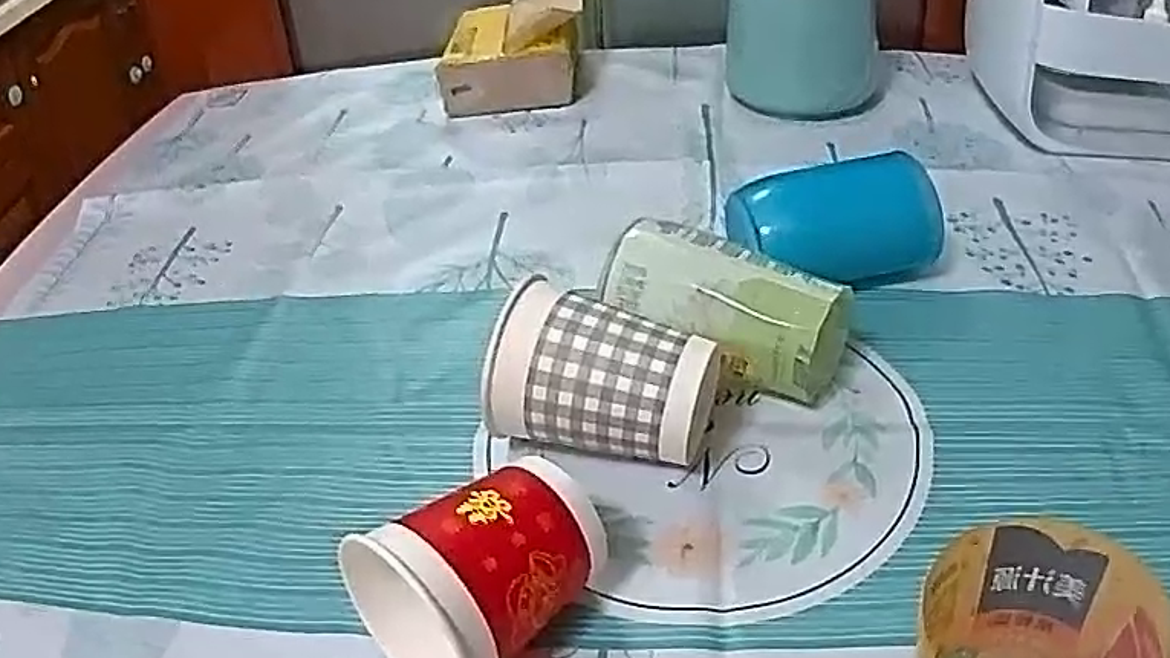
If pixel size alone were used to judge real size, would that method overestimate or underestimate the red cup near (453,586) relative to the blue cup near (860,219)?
Overestimate.
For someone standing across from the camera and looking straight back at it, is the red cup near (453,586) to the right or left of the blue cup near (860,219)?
Right.
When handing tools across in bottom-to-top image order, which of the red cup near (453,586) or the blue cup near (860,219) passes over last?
The blue cup.
